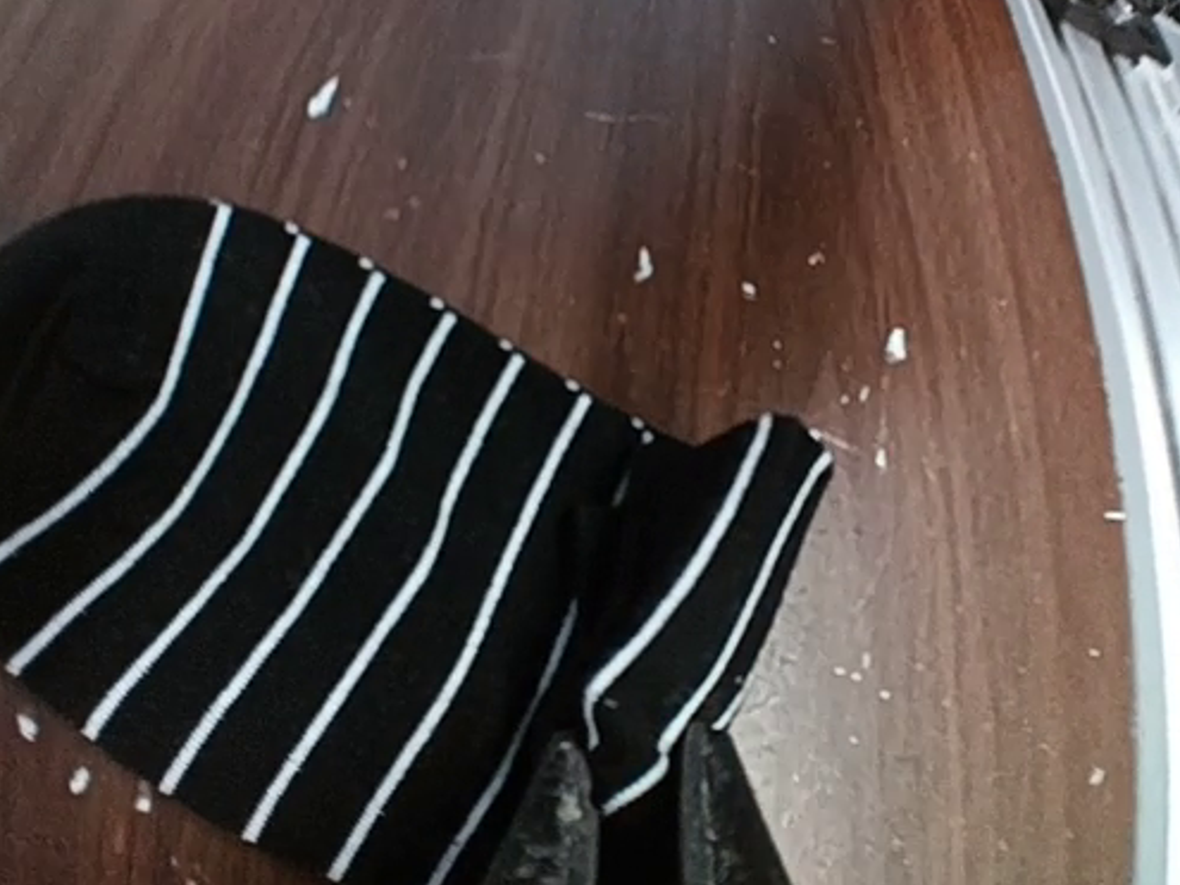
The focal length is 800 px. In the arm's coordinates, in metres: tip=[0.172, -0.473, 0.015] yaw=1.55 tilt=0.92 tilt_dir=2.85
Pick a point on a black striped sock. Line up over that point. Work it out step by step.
Black striped sock: at (308, 545)
Where the gripper would land: (637, 764)
Gap right in the image ≈ -0.044 m
Gap up in the image ≈ 0.026 m
Image right, in the arm's axes = (cos(yaw), sin(yaw)) = (cos(1.55), sin(1.55)) = (0.021, 1.000)
Image up, in the arm's axes = (-sin(yaw), cos(yaw)) = (-1.000, 0.021)
Move = gap right · image right + gap up · image up = -0.044 · (0.021, 1.000) + 0.026 · (-1.000, 0.021) = (-0.027, -0.043) m
New position = tip + move = (0.172, -0.473) + (-0.027, -0.043) = (0.145, -0.516) m
Distance to move = √((-0.027)² + (-0.043)²) = 0.051 m
Lined up to begin with (within 0.02 m)? 0.051 ≥ 0.02, so no
